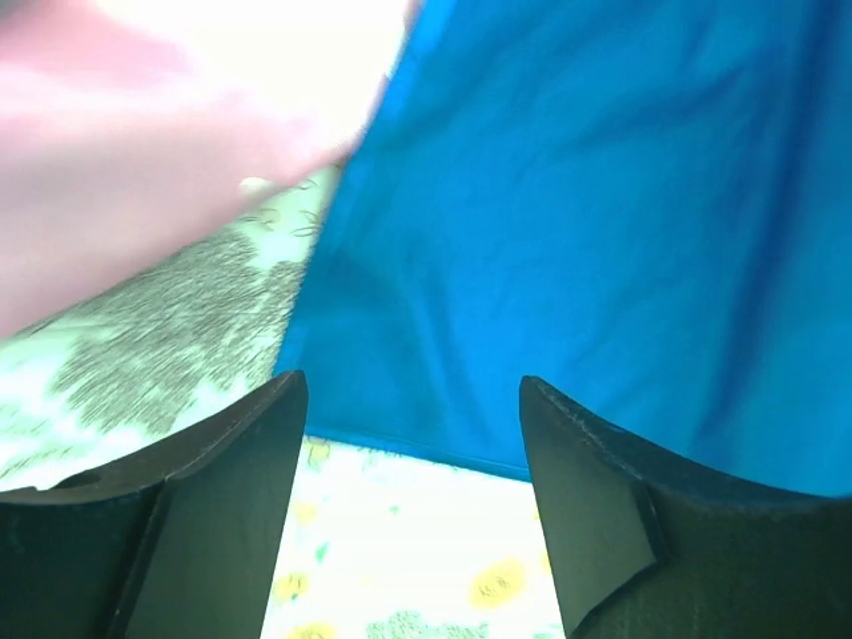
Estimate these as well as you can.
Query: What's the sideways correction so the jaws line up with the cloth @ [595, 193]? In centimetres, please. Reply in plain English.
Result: The side-to-side move that centers the gripper on the cloth @ [595, 193] is 8 centimetres to the right.
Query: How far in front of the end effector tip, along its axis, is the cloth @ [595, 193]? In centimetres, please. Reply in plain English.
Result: The axial distance from the jaws to the cloth @ [595, 193] is 12 centimetres.
